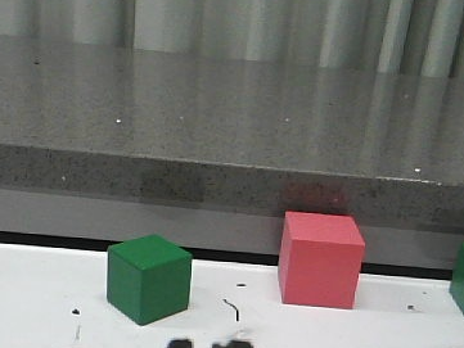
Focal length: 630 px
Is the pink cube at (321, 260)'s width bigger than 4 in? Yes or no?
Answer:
No.
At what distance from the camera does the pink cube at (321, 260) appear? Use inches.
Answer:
The pink cube at (321, 260) sits about 20 in away.
